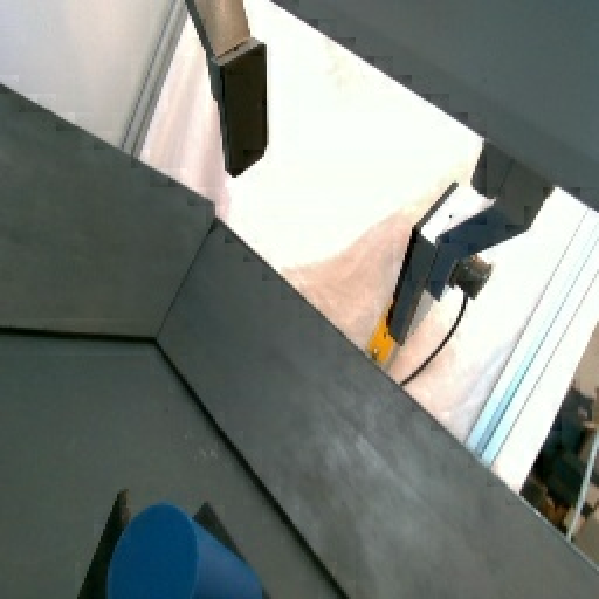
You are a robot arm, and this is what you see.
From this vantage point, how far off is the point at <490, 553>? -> roughly 391 millimetres
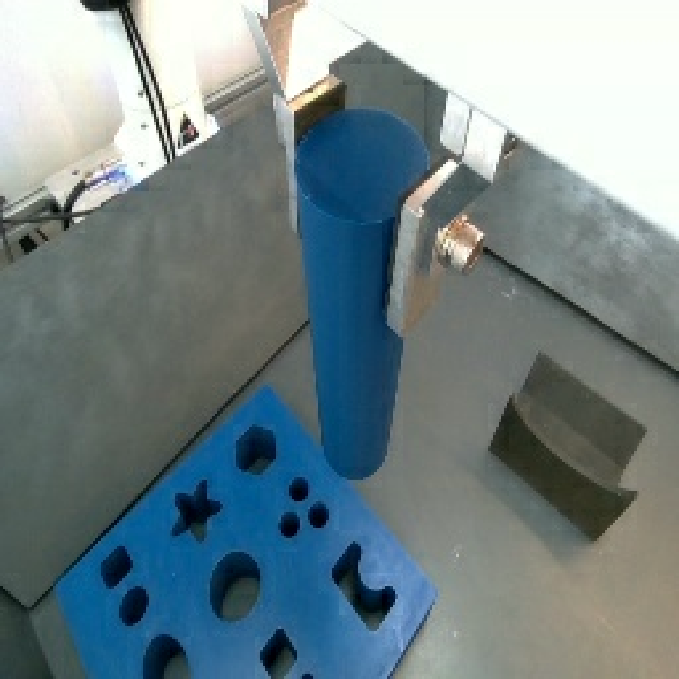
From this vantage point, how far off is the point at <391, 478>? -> roughly 448 millimetres
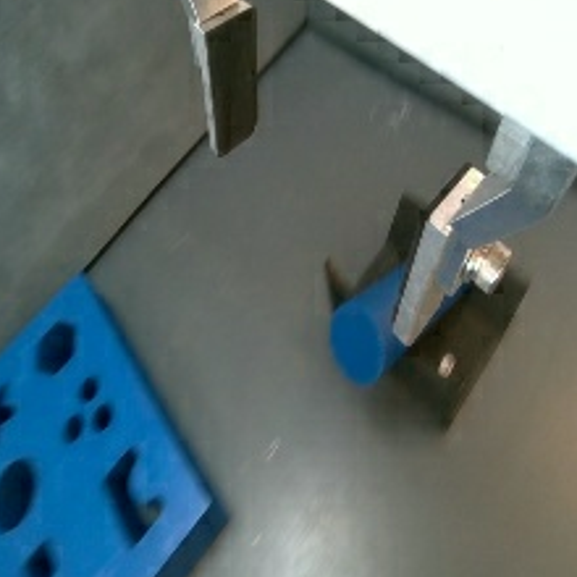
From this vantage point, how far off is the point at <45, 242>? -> roughly 444 millimetres
